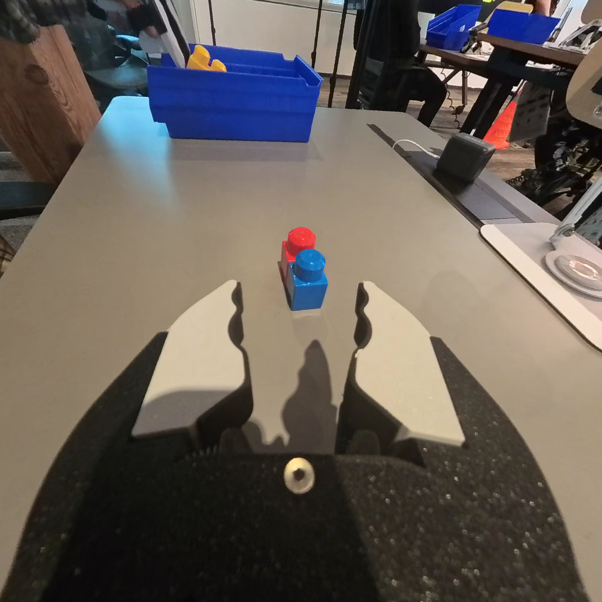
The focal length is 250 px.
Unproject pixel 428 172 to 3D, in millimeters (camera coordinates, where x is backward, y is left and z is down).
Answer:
(-494, -249, -250)

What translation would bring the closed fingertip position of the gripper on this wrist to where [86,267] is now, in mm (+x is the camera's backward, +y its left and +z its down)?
(-113, 219, -24)

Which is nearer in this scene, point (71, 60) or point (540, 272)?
point (540, 272)

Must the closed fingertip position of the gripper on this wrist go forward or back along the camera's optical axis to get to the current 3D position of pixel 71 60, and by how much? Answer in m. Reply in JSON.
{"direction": "forward", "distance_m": 0.459}

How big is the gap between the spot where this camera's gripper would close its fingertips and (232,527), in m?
0.112

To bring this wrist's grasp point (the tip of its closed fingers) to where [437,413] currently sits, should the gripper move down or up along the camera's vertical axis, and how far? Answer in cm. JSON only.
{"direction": "down", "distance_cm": 3.8}

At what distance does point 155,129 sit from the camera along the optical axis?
48.3 cm

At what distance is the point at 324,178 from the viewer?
43.3cm

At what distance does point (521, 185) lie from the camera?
2.332 meters

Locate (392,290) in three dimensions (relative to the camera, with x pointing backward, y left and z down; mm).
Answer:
(-285, -103, -12)

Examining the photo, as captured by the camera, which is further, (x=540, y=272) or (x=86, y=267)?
(x=540, y=272)

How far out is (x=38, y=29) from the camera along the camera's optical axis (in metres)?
0.376

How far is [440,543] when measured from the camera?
0.041 meters

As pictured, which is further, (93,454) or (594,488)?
(594,488)

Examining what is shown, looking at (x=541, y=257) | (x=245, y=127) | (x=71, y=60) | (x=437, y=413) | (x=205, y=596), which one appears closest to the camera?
(x=205, y=596)

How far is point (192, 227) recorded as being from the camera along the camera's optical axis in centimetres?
31.5

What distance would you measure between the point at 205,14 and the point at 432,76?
3.457 metres

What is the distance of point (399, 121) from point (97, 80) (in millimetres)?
2096

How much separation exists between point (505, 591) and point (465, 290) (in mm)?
312

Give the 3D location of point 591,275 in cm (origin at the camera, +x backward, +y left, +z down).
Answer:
(-32.0, -36.9, -3.2)

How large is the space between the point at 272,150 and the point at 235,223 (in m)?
0.243

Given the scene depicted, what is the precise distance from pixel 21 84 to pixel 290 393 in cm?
85.5

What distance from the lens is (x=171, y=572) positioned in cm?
3.8

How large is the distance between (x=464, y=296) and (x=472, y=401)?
0.266 m

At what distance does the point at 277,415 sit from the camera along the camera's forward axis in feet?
0.622

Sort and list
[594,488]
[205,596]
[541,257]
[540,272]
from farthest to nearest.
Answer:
[541,257]
[540,272]
[594,488]
[205,596]

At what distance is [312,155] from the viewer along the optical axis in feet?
1.589
